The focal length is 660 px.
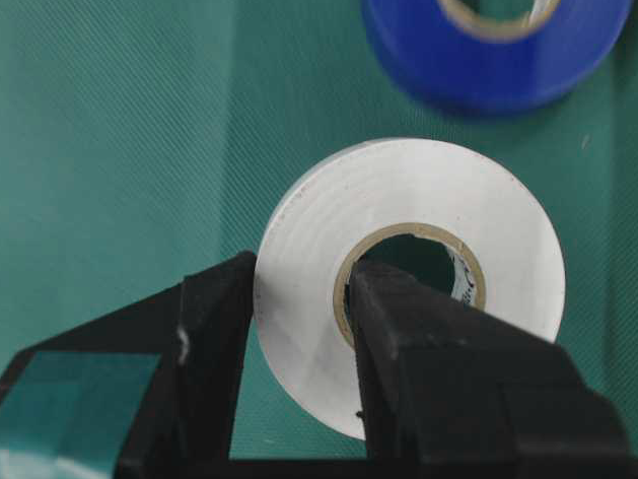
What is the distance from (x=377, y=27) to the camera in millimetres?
183

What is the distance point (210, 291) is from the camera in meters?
0.119

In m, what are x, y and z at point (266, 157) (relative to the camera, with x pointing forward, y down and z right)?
(0.199, -0.025, -0.016)

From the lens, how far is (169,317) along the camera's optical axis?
0.343 feet

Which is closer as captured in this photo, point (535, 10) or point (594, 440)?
point (594, 440)

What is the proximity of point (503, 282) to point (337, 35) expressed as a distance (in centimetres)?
9.4

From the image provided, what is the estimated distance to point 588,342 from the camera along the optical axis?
0.646 ft

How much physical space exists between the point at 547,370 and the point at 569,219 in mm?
126

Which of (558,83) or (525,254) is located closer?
(525,254)

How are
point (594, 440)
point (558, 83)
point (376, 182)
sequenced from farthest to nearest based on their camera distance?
point (558, 83) > point (376, 182) > point (594, 440)

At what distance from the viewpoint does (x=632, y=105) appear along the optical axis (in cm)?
20.0

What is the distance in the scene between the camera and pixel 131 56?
0.655 ft

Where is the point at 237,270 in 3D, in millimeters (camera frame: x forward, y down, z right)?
(135, 6, -17)

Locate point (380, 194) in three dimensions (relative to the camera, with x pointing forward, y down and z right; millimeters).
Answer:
(151, -10, 14)

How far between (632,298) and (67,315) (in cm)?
16.9

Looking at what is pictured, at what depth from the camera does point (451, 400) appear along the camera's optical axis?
0.260 ft

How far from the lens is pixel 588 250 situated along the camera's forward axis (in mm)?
198

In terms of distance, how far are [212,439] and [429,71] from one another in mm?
116

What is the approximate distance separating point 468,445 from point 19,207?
0.164 m

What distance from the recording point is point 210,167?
0.198m

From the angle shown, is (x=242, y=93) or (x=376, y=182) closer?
(x=376, y=182)

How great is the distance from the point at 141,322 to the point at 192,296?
0.015 meters

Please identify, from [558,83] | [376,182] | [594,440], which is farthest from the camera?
[558,83]
